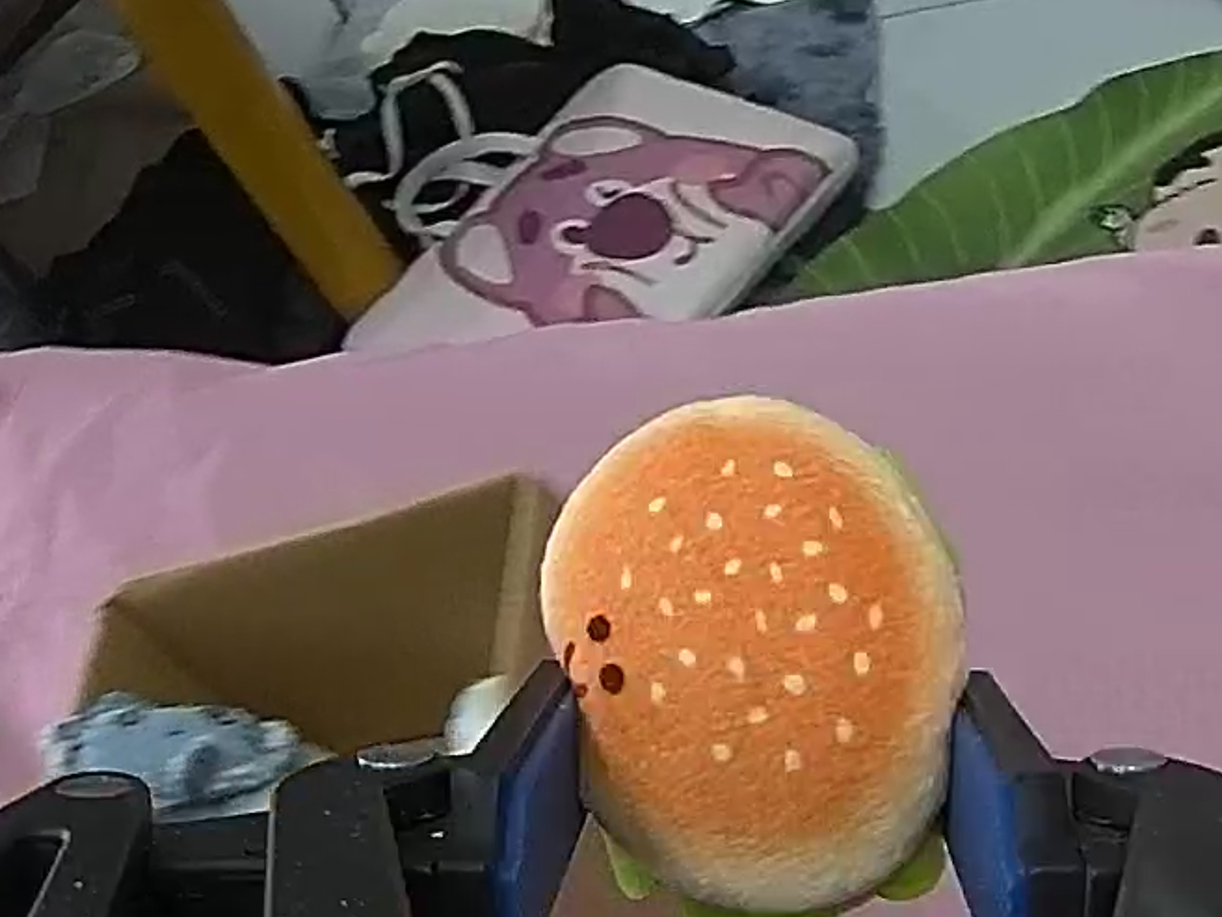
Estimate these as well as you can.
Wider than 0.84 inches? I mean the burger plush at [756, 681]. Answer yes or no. Yes.
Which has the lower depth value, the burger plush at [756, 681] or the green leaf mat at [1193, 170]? The burger plush.
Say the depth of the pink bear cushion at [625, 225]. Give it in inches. 44.0 inches.
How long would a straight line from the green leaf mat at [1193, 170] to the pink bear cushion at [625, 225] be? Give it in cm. 46.3 centimetres.
